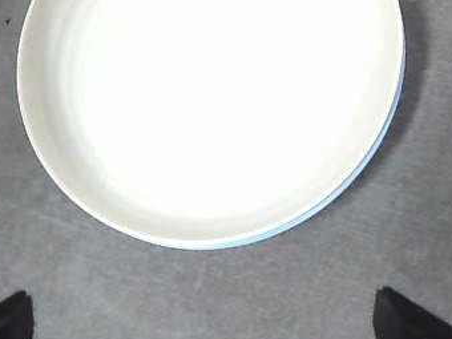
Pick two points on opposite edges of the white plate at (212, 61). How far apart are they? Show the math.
Physical size ≈ 21.4 cm
Edge pixels: (19, 60), (403, 60)
Size in pixels = 403 - 19 = 384 px
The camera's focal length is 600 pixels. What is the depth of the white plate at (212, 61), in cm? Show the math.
Depth = focal length · physical size / size in pixels = 600 · 21.4 / 384 = 33.4 cm
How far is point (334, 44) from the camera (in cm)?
32.1
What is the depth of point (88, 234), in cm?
34.0
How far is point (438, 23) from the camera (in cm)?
31.8
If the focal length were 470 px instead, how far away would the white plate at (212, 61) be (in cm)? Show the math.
Depth = focal length · physical size / size in pixels = 470 · 21.4 / 384 = 26.2 cm
